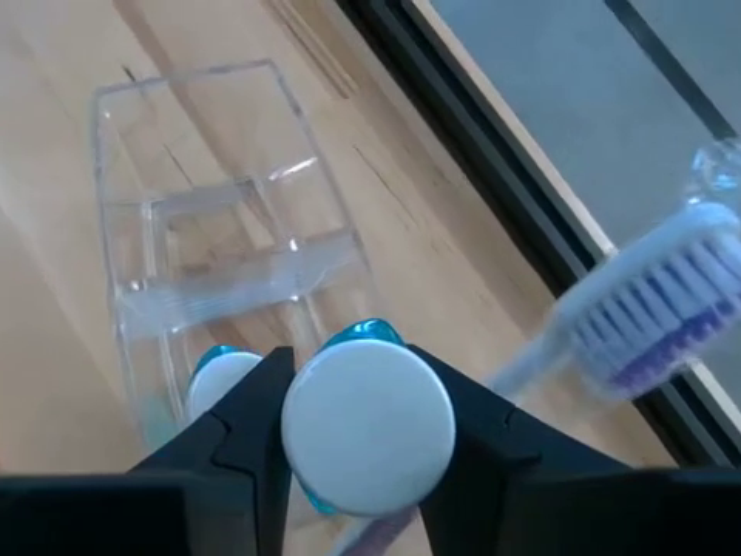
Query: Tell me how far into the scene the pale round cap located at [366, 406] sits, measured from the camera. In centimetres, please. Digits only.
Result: 6.6
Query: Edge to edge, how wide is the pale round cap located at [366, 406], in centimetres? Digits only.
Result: 2.3
